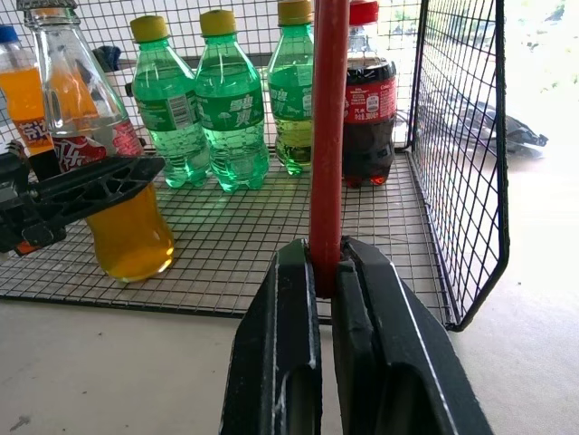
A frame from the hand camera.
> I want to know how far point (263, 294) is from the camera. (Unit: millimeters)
73
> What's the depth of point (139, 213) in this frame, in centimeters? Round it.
26
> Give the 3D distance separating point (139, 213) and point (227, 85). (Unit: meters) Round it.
0.13
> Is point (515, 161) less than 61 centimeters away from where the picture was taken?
Yes
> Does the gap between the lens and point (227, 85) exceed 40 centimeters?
No
